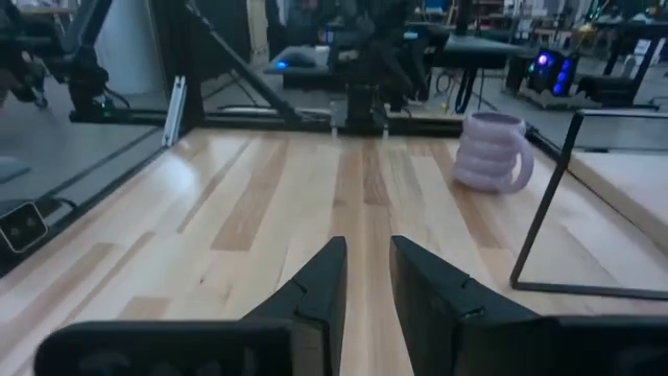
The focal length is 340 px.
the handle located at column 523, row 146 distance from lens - 44 cm
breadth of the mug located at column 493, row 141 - 10 cm
